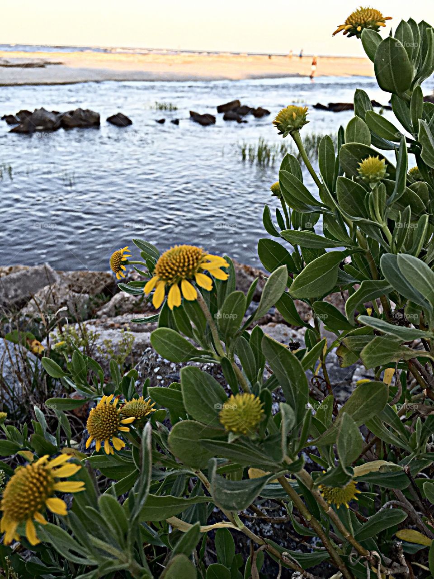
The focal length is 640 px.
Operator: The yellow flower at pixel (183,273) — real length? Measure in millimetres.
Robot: 52 mm
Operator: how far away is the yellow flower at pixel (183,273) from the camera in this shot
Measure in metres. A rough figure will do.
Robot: 0.39 m
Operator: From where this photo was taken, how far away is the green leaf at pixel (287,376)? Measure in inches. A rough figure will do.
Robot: 15 in
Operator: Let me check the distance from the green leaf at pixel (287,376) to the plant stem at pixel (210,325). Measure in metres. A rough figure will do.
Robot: 0.06 m
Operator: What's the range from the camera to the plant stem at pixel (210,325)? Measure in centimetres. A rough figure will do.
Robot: 39 cm
